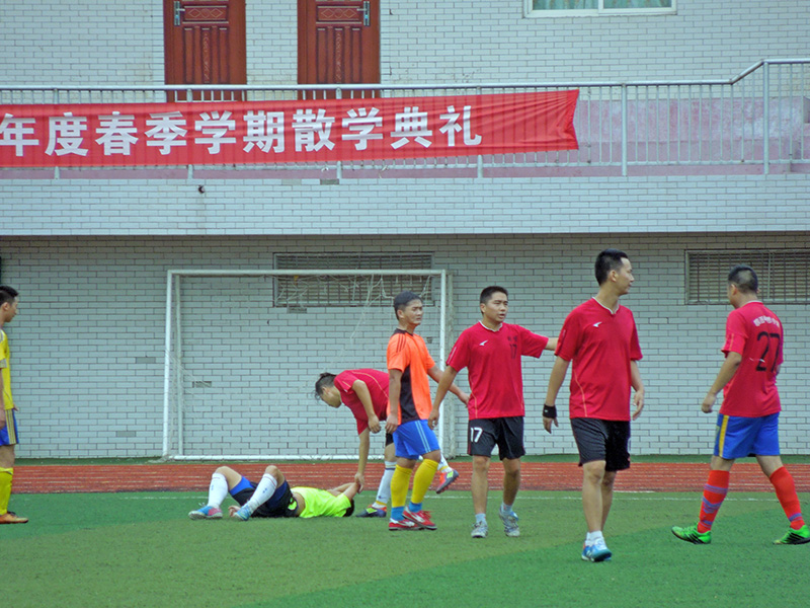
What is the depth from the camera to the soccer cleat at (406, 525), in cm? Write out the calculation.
Opposite edges: (387, 528), (420, 527)
Actual span across the view ≈ 22.7 cm
Span in pixels = √((420 − 387)² + (528 − 527)²) = 33 px
Focal length ≈ 8090 px
Depth = focal length × actual span / span in pixels = 8090 × 22.7 / 33 = 5564.9 cm
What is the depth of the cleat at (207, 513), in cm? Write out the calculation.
Opposite edges: (188, 514), (222, 513)
Actual span across the view ≈ 25.6 cm
Span in pixels = √((222 − 188)² + (514 − 513)²) = 34 px
Depth = focal length × actual span / span in pixels = 8090 × 25.6 / 34 = 6091.3 cm
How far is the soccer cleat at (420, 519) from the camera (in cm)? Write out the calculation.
Opposite edges: (406, 508), (436, 529)
Actual span across the view ≈ 25.3 cm
Span in pixels = √((436 − 406)² + (529 − 508)²) = 37 px
Depth = focal length × actual span / span in pixels = 8090 × 25.3 / 37 = 5531.8 cm
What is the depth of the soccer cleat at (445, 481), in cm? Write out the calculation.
Opposite edges: (457, 470), (435, 492)
Actual span across the view ≈ 23.1 cm
Span in pixels = √((457 − 435)² + (492 − 470)²) = 31 px
Depth = focal length × actual span / span in pixels = 8090 × 23.1 / 31 = 6028.4 cm
